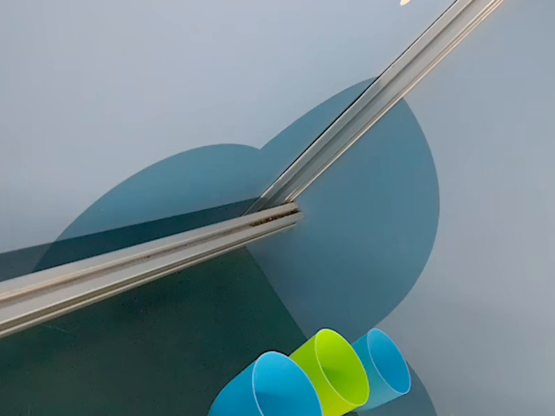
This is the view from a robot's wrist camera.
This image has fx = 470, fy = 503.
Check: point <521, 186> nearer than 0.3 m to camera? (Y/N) N.
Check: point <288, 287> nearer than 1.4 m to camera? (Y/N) Y.
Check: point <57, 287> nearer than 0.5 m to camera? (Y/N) Y.
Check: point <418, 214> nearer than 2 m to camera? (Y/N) Y.
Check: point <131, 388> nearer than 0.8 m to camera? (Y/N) Y.
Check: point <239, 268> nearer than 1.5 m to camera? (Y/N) Y.
